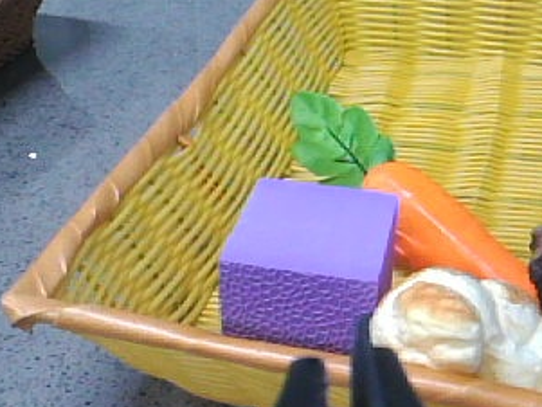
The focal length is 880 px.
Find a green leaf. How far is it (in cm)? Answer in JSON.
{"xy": [341, 144], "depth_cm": 43.2}
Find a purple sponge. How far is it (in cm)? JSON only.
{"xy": [305, 263], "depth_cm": 31.9}
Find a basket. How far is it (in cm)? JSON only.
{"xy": [541, 81], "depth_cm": 58.9}
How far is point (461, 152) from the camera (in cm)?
51.6
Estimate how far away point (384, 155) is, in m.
0.432
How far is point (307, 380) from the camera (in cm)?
10.2
